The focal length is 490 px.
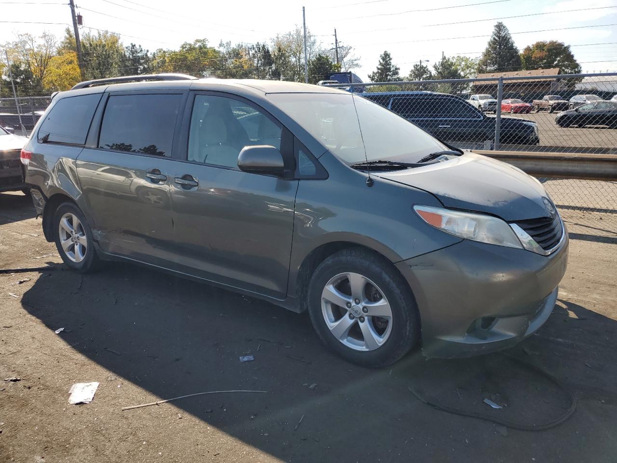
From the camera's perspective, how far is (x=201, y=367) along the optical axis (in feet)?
10.9

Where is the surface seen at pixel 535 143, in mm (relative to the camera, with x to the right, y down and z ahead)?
(4907, -1899, 10500)

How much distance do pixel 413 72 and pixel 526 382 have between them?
8078 cm

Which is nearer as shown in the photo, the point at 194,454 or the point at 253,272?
the point at 194,454

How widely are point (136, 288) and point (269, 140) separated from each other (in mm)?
2211

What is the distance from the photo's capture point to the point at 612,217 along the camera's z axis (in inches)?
279

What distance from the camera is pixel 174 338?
3.73 m

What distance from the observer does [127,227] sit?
4371 mm

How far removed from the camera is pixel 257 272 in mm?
3598

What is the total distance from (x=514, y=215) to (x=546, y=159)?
4126 mm

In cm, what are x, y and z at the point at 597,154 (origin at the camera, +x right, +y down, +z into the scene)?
(380, -101, 638)

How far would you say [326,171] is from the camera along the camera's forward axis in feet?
10.7

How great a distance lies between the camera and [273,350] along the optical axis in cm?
352

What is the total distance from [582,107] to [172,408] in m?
9.54

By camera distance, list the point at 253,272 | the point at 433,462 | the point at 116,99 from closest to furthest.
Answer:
the point at 433,462
the point at 253,272
the point at 116,99

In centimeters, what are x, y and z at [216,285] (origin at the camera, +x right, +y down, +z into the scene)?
(-74, 44, 392)

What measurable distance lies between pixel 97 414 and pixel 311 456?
1.30 metres

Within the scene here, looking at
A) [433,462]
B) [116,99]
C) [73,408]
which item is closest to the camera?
[433,462]

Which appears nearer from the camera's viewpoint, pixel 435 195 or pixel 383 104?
pixel 435 195

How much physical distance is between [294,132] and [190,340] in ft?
5.70

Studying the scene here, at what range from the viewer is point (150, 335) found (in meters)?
3.78

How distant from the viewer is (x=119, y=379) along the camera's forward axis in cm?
318

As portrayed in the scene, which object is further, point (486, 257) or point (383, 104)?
point (383, 104)
